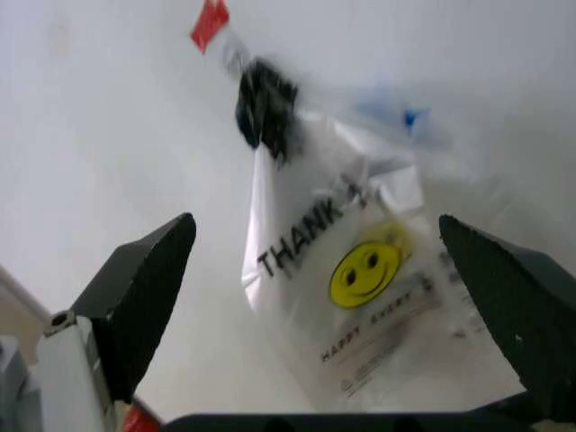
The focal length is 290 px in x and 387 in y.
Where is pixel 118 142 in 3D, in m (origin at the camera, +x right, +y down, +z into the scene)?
(-0.285, -0.099, 0.499)

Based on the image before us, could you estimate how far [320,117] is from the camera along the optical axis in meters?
0.357

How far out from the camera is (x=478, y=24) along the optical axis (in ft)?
0.998

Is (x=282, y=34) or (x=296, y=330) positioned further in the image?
(x=296, y=330)

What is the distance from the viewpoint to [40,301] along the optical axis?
30.56 inches

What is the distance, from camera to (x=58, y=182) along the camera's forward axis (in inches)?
22.78

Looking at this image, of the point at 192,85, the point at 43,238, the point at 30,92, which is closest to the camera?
the point at 192,85

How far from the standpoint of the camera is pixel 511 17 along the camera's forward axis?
29.5 centimetres

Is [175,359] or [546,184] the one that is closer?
[546,184]

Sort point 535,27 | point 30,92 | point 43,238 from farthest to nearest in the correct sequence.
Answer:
point 43,238 → point 30,92 → point 535,27

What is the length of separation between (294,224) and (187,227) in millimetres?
308

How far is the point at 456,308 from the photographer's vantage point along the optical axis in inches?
15.52

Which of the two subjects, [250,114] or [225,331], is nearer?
[250,114]

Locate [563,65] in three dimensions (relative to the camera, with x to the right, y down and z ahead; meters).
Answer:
(0.289, -0.119, 0.298)

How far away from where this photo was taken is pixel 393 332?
44.3 cm

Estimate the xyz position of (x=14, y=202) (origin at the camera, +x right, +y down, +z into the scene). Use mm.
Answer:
(-598, -27, 643)

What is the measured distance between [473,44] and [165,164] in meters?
0.448

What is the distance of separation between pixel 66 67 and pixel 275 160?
369mm

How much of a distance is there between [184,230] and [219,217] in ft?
1.298

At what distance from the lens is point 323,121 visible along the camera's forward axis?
357 mm

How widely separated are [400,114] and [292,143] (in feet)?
0.451

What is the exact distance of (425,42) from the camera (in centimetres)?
32.4

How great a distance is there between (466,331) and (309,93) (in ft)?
1.071
